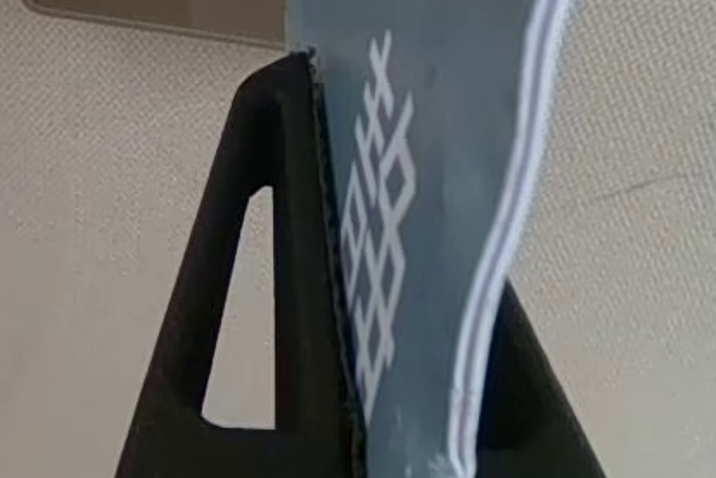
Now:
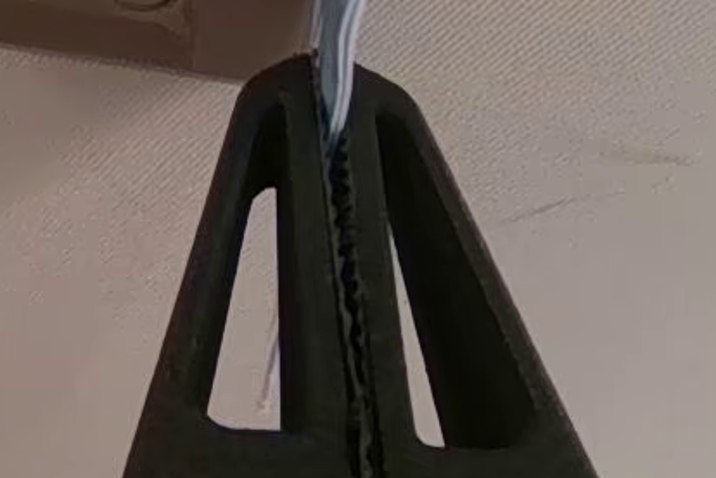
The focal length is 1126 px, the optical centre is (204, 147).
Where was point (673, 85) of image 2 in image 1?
out of view
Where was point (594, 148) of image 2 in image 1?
[696, 120]
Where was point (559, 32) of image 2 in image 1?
out of view
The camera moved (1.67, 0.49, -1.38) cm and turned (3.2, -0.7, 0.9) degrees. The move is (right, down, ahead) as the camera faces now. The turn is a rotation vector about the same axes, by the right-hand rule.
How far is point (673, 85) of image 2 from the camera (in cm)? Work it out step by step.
Same point in image 1: out of view, so can't triangulate
Depth by eye ≈ 20.4 cm
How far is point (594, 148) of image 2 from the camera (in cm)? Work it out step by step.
Same point in image 1: (696, 120)
Lens distortion: small
With the camera's turn undone = (696, 120) rotated by (-3.2, 0.7, -0.9) degrees = (712, 175)
Shift in x = 712 − 594 = 118 px
Pixels from centre = 712 − 204 = 508 px
Depth = (focal length × move right − pixels from centre × move ahead) ÷ shift = (1126 × 1.67 − 508 × (-1.38)) ÷ 118 = (1880.42 − (-701.04)) ÷ 118 = 2581.46 ÷ 118 = 21.9 cm
